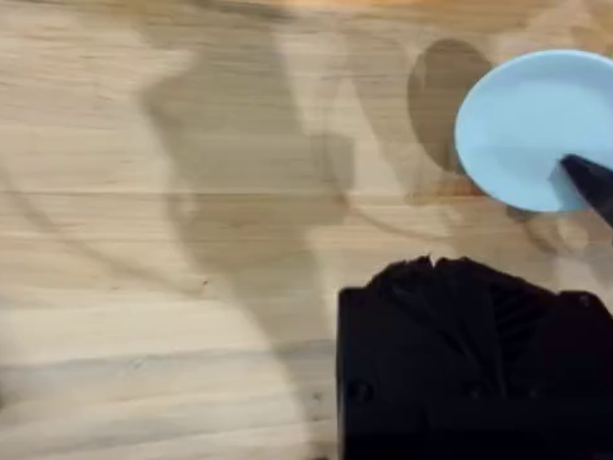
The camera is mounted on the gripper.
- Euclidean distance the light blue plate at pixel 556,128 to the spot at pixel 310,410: 32.9 cm
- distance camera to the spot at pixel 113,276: 36.9 cm
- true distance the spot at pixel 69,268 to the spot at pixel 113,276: 3.1 cm
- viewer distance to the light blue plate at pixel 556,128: 28.0 cm
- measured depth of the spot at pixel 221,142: 35.6 cm
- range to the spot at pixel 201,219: 37.0 cm
